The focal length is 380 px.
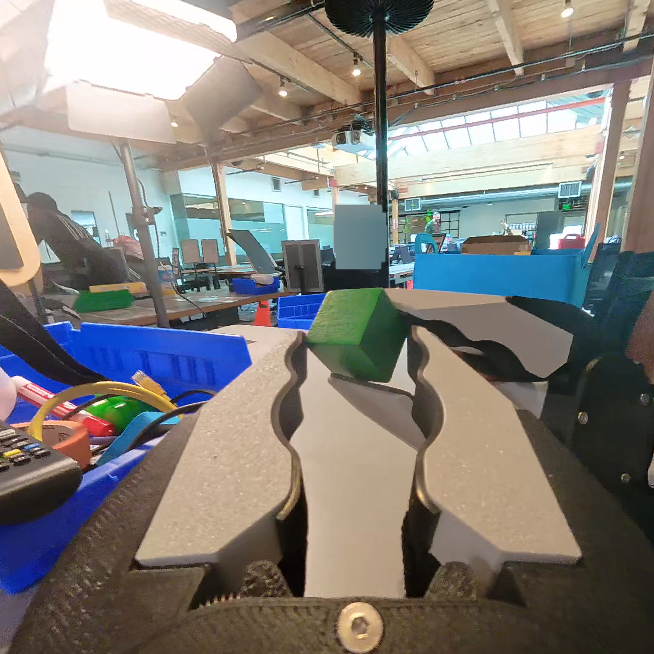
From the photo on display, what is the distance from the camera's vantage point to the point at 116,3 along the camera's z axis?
1.712 feet

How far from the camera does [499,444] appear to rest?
0.255 feet

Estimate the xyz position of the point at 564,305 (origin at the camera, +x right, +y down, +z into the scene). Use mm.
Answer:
(107, -8, 162)

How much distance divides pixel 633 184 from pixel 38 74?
4.762m

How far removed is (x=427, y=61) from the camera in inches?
210.56

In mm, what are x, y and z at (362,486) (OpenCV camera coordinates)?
(29, 126, 276)

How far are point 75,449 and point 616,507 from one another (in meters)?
0.353

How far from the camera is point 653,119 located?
129.9cm

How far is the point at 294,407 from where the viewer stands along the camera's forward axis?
0.105m

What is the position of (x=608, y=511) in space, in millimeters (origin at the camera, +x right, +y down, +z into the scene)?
(52, 34, 61)

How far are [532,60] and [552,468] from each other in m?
6.474

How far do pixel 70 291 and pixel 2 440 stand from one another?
2231mm

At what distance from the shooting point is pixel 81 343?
472 millimetres

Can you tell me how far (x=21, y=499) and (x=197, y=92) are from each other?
2.560 feet

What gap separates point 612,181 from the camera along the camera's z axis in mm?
4774

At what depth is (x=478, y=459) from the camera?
74mm

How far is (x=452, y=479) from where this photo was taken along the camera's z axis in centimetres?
7.0
